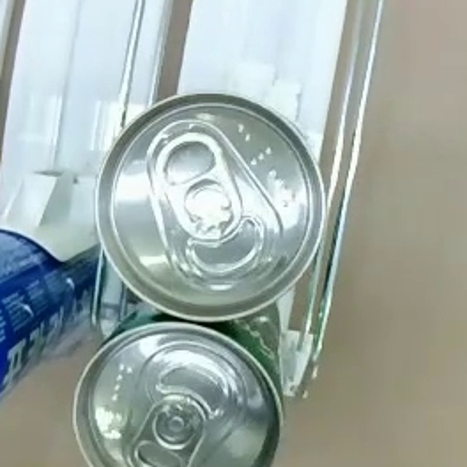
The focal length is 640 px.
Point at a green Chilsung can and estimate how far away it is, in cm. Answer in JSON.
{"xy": [177, 407], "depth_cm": 15.1}
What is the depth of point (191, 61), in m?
0.258
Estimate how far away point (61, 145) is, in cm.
26.8
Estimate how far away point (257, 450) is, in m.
0.155
